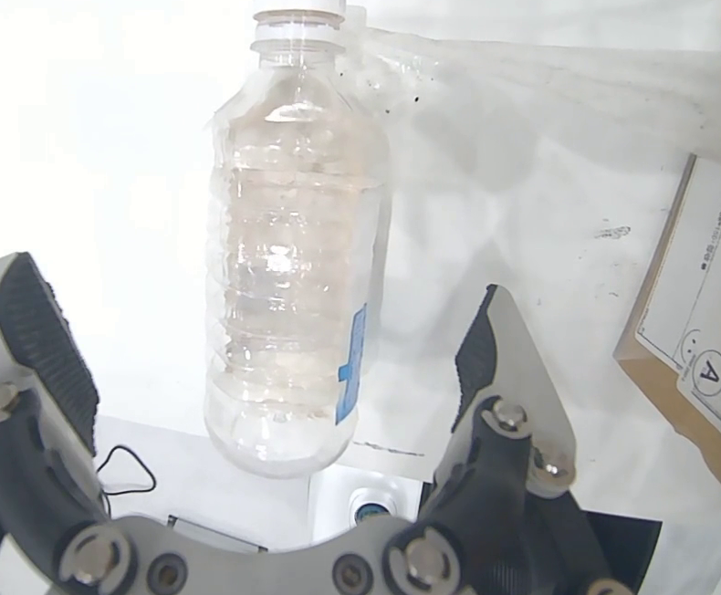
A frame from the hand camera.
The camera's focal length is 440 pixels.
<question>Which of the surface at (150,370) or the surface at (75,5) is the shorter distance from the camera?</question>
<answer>The surface at (75,5).</answer>
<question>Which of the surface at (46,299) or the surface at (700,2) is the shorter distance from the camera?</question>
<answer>The surface at (46,299).</answer>
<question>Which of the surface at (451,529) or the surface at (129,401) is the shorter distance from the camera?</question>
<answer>The surface at (451,529).</answer>
